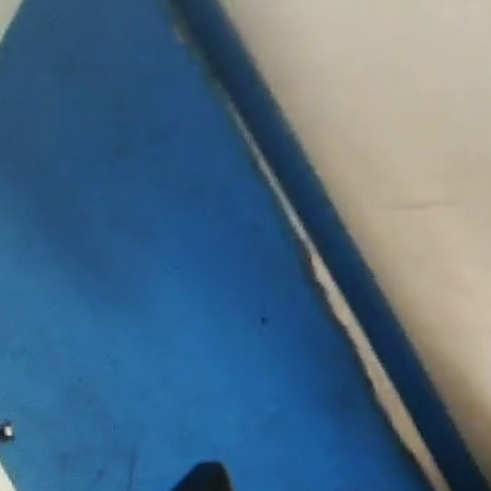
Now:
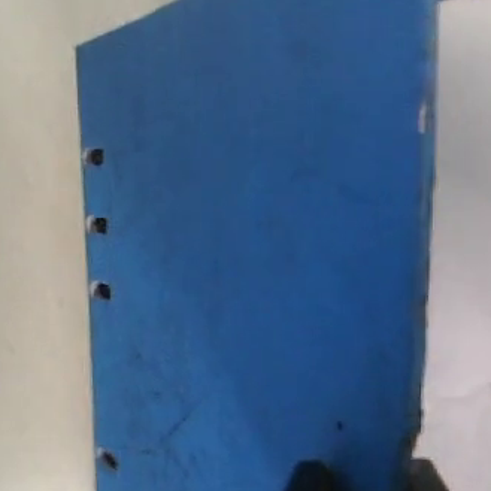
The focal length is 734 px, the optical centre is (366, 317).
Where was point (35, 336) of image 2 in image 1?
out of view
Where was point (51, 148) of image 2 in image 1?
out of view
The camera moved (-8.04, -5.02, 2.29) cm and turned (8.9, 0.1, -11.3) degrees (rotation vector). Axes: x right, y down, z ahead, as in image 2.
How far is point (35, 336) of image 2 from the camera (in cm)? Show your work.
Match in image 1: out of view, so can't triangulate
Depth: about 29.4 cm
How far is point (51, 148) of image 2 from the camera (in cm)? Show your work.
Match in image 1: out of view, so can't triangulate
Depth: about 27.1 cm
